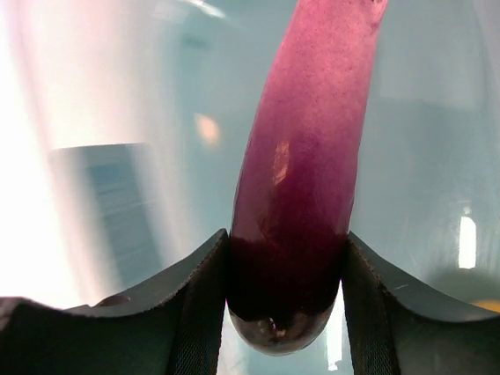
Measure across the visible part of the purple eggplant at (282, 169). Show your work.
Real size ≈ 4.4 cm
Edges: (243, 163), (355, 182)
Size in pixels = √((355 - 243)² + (182 - 163)²) = 114 px
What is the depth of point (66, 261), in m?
0.285
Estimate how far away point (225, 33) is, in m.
0.225
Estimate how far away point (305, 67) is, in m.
0.124
